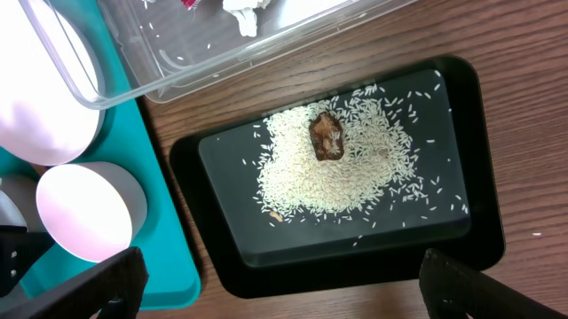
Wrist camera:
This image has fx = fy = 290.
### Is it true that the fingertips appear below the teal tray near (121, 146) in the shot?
yes

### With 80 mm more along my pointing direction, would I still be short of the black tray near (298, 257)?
yes

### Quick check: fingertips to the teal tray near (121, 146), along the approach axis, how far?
23.6 cm

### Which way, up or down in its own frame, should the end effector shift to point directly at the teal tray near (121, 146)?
down

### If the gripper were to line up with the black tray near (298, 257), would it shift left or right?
right

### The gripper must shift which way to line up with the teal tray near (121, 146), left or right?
left

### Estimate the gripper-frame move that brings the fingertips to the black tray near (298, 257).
1.8 cm to the right, 16.7 cm down, 17.9 cm forward

